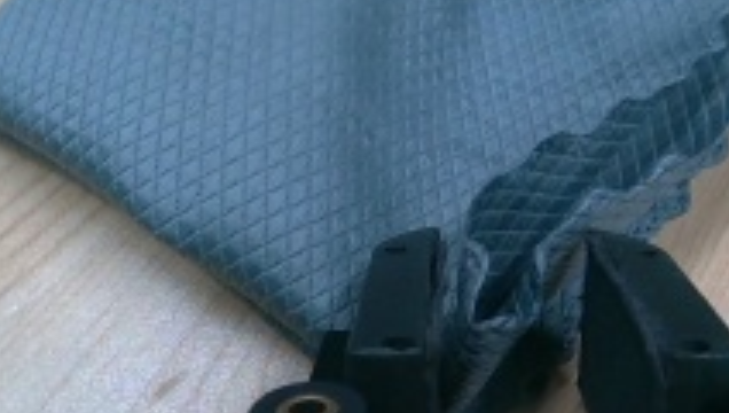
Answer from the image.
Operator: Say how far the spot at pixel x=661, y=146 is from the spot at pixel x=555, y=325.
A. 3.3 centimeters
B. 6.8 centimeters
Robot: A
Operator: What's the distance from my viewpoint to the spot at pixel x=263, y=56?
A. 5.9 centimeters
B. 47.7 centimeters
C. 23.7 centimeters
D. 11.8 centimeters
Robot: D
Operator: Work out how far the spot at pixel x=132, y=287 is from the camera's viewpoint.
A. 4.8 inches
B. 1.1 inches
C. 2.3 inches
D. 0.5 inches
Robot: A
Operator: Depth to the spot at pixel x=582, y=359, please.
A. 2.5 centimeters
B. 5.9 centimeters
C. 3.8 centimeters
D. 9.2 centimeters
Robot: D
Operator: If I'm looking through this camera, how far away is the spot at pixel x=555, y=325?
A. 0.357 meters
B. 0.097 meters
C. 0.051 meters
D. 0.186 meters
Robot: B
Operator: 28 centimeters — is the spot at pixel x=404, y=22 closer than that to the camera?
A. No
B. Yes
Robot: B
